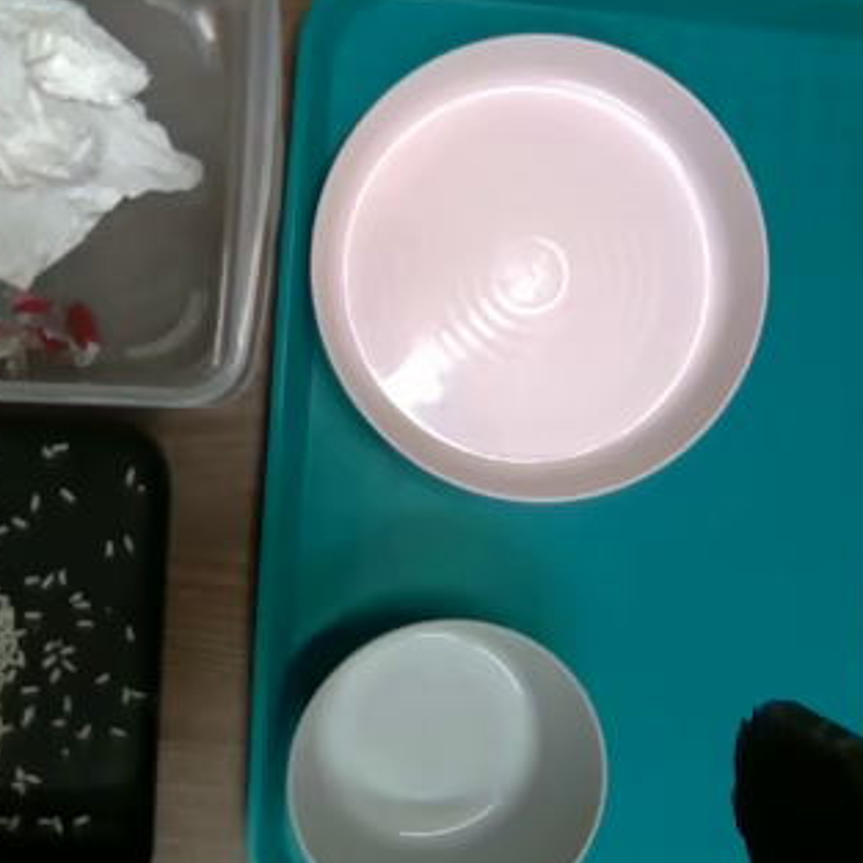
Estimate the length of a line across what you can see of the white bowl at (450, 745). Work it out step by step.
True span ~ 12.3 cm
Opposite edges: (290, 767), (605, 767)
Span in pixels = 605 - 290 = 315 px
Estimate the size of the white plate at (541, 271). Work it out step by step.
True span ~ 18.7 cm
Opposite edges: (540, 37), (540, 500)
Span in pixels = 500 - 37 = 463 px
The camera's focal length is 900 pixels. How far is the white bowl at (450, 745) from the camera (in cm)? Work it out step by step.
Distance from the camera = focal length * true span / span in pixels = 900 * 12.3 / 315 = 35.1 cm
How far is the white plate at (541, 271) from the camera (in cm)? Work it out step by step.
Distance from the camera = focal length * true span / span in pixels = 900 * 18.7 / 463 = 36.3 cm
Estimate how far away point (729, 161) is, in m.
0.362
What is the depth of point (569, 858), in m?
0.338
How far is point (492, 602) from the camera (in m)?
0.381
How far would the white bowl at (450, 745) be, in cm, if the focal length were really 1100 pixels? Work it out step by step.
Distance from the camera = focal length * true span / span in pixels = 1100 * 12.3 / 315 = 43.0 cm
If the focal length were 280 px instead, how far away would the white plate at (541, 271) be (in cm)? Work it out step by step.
Distance from the camera = focal length * true span / span in pixels = 280 * 18.7 / 463 = 11.3 cm
